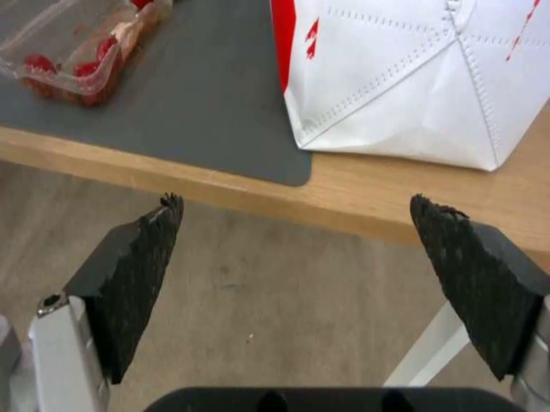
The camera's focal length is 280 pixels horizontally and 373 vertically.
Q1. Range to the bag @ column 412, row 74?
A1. Approximately 8.5 inches

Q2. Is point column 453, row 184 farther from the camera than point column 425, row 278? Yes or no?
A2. No

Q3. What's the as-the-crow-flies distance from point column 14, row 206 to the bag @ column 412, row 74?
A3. Approximately 59.9 inches

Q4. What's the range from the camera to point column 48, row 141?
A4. Approximately 10.5 inches

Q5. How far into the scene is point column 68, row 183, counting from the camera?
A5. Approximately 48.4 inches

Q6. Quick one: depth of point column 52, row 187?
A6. Approximately 47.8 inches

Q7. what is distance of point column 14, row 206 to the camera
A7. Approximately 45.4 inches

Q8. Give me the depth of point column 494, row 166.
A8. Approximately 10.2 inches

